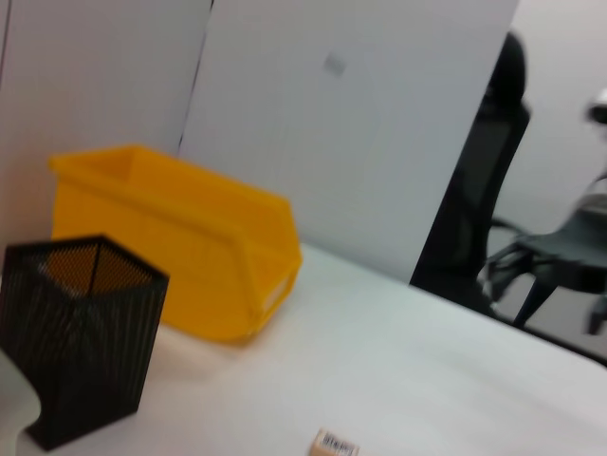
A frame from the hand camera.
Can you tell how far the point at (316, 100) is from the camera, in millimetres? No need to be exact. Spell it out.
Eight hundred twenty-seven millimetres.
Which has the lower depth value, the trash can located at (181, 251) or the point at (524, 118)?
The trash can located at (181, 251).
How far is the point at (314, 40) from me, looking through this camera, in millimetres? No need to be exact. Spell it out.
Eight hundred ten millimetres.
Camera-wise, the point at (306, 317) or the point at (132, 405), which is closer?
The point at (132, 405).
